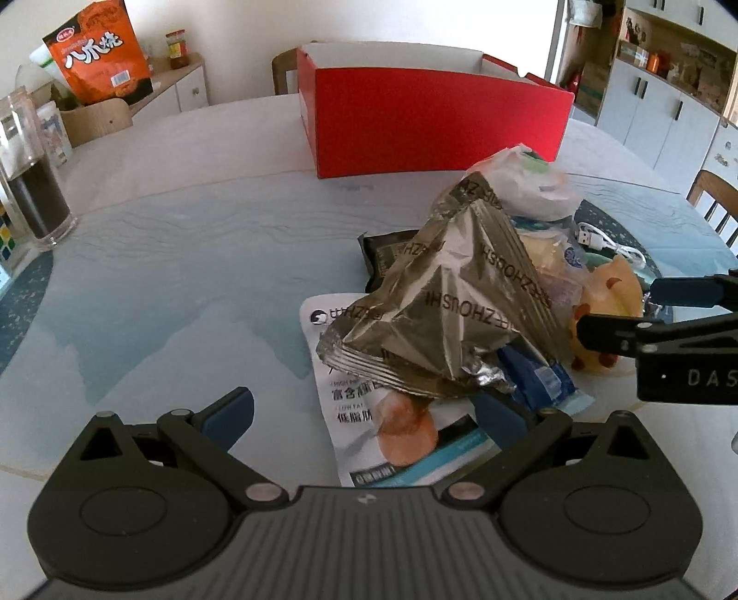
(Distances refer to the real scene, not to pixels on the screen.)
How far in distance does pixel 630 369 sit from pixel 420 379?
0.530 feet

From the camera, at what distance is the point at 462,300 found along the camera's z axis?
0.441ft

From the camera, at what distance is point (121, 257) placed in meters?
0.237

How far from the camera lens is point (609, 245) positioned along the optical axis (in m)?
0.253

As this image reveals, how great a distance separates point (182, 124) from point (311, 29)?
2.436 ft

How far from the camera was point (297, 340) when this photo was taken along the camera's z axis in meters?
0.193

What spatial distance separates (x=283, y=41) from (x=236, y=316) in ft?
3.634

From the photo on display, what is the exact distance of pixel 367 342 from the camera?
148 mm

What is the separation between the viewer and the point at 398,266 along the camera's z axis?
150 mm

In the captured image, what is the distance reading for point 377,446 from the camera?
140mm

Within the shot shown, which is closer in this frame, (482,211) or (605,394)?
(482,211)

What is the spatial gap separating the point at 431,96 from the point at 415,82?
0.066 ft

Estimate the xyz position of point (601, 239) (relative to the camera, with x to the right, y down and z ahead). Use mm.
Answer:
(212, -62, 254)

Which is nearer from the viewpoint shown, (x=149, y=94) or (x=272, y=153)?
(x=272, y=153)

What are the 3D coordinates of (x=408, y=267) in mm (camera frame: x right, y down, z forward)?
(18, -17, 145)

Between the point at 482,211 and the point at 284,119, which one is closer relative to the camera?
the point at 482,211

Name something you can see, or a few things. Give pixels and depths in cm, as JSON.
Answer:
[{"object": "silver foil bag", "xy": [455, 296], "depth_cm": 13.5}, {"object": "table", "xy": [185, 259], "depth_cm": 23.5}, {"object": "white pouch", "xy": [383, 411], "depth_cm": 15.0}]

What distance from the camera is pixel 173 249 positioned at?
24.2cm
